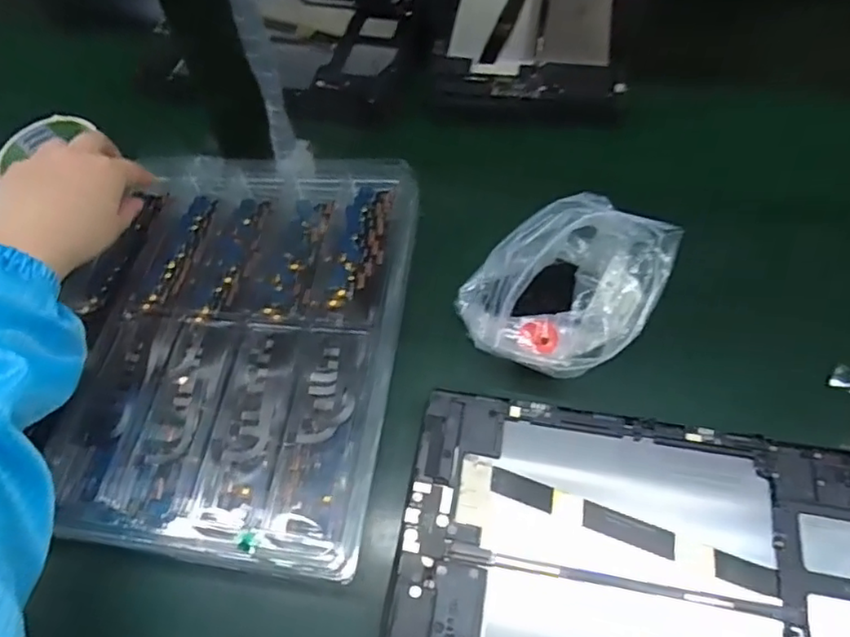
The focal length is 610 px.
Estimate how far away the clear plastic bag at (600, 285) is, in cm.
35.5
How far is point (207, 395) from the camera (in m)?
0.378
